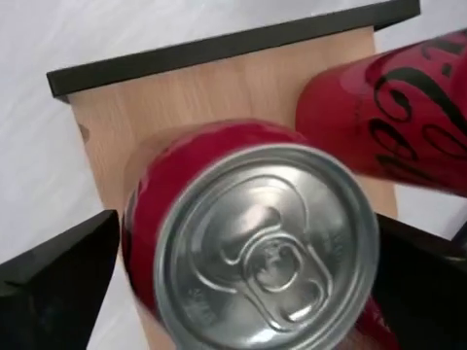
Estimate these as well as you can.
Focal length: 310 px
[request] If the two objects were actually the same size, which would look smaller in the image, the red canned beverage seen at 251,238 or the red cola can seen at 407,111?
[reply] The red cola can.
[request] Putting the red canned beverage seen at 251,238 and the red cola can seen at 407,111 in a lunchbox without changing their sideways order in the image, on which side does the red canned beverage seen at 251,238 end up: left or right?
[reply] Left.
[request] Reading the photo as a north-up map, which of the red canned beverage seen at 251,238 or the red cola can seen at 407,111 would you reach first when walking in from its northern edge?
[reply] The red cola can.
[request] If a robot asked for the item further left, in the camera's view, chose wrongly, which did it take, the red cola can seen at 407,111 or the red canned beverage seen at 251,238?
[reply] The red cola can.
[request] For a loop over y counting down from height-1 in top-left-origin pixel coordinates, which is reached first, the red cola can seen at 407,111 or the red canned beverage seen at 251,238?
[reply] The red canned beverage.
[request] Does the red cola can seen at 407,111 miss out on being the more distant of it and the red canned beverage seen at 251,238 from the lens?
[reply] No.
